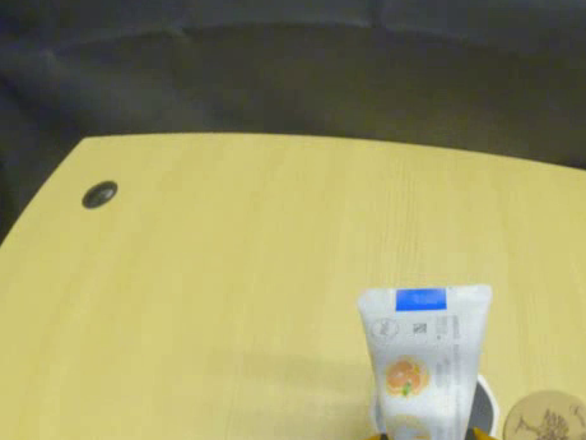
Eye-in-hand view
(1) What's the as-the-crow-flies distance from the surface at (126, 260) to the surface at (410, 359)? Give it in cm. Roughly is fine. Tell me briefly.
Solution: The surface at (126, 260) and the surface at (410, 359) sit about 45cm from each other.
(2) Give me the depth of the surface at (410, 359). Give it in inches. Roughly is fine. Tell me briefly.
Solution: The z-distance from the camera to the surface at (410, 359) is 4in.
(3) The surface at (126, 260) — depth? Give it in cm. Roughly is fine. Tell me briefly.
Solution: The distance from the camera to the surface at (126, 260) is 49cm.
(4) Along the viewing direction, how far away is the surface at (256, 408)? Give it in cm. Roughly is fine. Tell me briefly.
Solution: The surface at (256, 408) sits 34cm from the camera.
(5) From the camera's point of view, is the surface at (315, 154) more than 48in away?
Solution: Nope.
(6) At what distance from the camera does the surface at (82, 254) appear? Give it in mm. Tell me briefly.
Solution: Seen from the camera, the surface at (82, 254) lies at a depth of 501mm.
